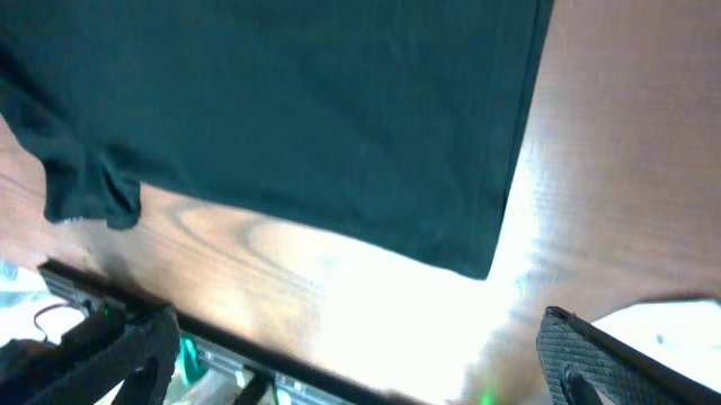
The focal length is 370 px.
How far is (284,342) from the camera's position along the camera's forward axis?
416 millimetres

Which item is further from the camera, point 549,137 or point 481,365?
point 481,365

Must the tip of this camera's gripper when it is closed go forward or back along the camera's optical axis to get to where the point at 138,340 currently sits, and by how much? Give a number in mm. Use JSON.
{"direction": "back", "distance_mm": 17}

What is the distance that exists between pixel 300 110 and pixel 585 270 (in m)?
0.222

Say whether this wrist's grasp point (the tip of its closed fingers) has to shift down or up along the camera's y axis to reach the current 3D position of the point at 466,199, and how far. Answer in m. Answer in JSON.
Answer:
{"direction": "up", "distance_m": 0.036}

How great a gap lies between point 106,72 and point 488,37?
0.337m

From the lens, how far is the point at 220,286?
421 mm

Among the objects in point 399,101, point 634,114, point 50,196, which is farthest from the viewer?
point 50,196

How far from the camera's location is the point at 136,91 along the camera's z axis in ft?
1.091

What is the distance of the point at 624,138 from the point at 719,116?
0.037 metres

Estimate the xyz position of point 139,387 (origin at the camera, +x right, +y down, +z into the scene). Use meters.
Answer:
(-0.050, 0.043, 0.082)

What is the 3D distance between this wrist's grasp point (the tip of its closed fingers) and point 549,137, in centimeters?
17.3

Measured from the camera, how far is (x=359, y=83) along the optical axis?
24.1 centimetres

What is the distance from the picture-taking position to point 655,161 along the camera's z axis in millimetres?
191

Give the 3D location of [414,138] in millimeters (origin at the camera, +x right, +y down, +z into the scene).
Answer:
(38, -41, 242)

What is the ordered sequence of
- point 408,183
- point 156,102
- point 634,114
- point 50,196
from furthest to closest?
point 50,196, point 156,102, point 408,183, point 634,114

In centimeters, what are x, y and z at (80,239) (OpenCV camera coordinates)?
(-40.0, 5.5, 52.4)

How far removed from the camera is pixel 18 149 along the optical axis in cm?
48.2

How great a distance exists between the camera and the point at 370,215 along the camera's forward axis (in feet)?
0.934

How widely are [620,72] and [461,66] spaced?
0.257ft

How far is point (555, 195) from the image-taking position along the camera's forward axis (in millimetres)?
220

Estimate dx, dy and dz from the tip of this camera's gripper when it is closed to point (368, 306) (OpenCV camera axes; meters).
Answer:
(0.011, 0.061, 0.236)

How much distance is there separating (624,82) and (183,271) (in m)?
0.457

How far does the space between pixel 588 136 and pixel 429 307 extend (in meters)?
0.174

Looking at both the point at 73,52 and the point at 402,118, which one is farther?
the point at 73,52

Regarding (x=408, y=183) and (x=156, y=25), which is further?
(x=156, y=25)

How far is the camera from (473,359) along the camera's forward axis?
30.7 centimetres
